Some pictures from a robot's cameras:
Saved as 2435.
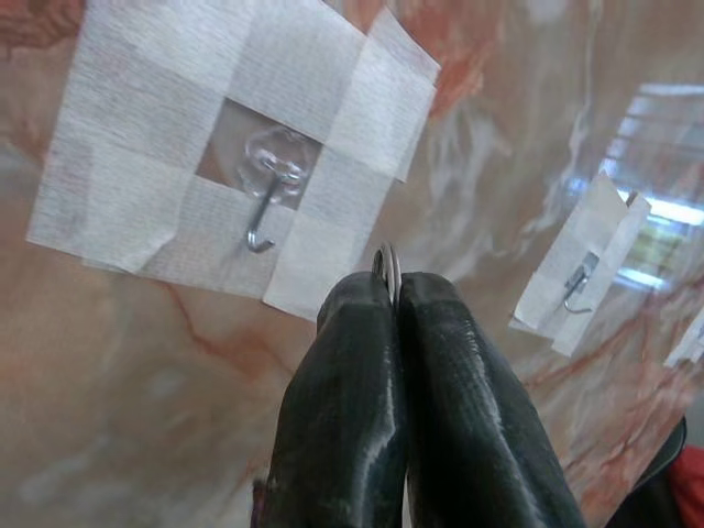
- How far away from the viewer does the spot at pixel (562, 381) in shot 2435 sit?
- 30.9 cm, roughly.
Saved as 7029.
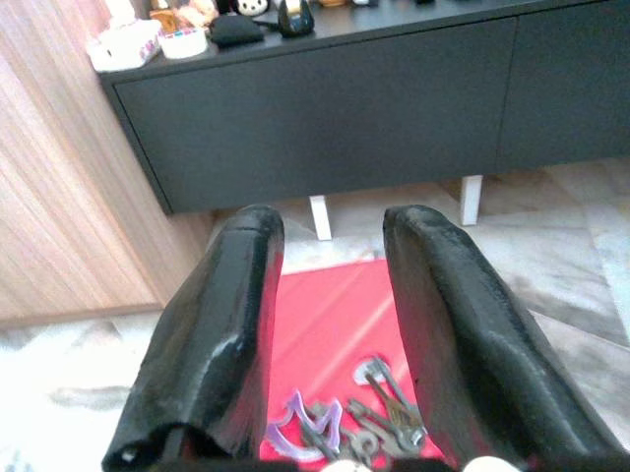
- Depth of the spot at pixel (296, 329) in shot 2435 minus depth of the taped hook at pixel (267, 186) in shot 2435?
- My estimate is 3.6 cm.
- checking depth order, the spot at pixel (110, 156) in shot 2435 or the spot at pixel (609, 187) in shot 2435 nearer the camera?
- The spot at pixel (110, 156) in shot 2435 is closest.
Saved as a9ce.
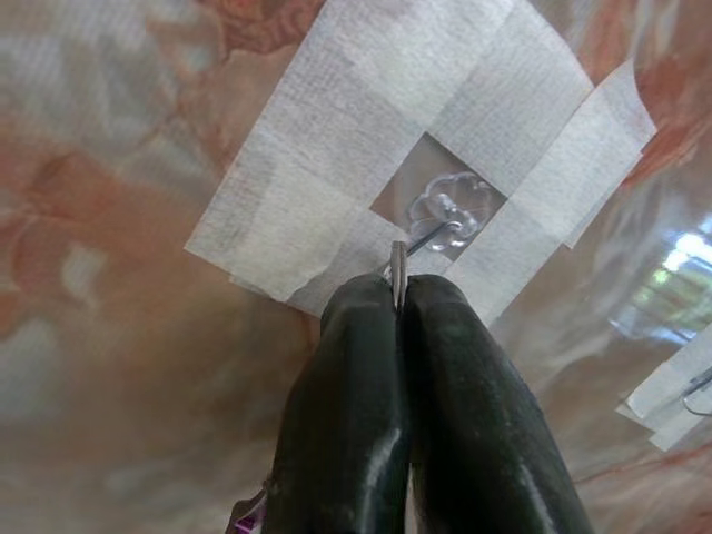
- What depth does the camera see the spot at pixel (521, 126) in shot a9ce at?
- The spot at pixel (521, 126) in shot a9ce sits about 11.1 cm away.
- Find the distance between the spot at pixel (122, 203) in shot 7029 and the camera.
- Close to 81.2 cm.
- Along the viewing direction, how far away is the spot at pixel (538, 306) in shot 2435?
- Approximately 24.7 cm.
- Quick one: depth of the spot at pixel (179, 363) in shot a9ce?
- 11.6 cm.
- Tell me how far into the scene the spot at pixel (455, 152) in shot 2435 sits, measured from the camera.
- It's roughly 17.1 cm from the lens.
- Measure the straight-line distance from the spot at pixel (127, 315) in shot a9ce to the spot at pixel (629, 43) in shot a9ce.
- Best guess: 13.7 cm.
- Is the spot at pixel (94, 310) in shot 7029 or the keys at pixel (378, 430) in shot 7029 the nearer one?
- That would be the keys at pixel (378, 430) in shot 7029.
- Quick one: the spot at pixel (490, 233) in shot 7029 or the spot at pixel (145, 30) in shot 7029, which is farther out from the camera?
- The spot at pixel (490, 233) in shot 7029.
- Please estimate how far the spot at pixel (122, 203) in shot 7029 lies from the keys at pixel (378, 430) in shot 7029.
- They're about 72.1 cm apart.
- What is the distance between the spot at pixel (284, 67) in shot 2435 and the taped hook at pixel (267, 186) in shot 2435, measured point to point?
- My estimate is 3.4 cm.
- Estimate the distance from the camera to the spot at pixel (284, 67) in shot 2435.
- Maybe 12.3 cm.
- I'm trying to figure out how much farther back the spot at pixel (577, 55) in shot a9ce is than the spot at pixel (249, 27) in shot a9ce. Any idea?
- 2.4 cm, approximately.
